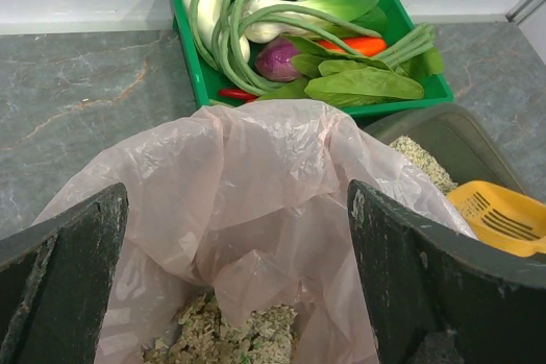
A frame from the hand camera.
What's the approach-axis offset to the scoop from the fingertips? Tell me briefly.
Roughly 136 millimetres ahead of the tips.

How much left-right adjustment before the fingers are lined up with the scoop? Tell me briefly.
Around 301 millimetres to the right.

